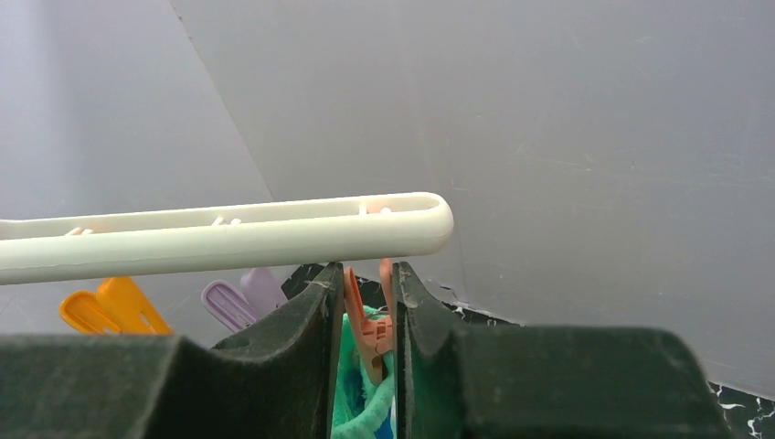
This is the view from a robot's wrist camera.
The lateral move that lines the hand up with the orange clip at 372,331 is 0.001 m right.
